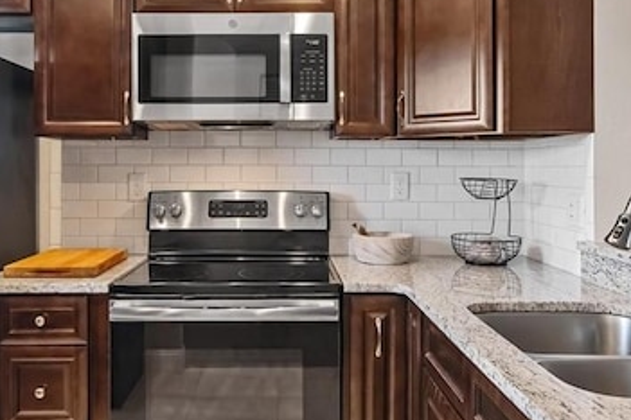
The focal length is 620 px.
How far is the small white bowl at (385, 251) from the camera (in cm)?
236.3
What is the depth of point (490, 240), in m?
2.44
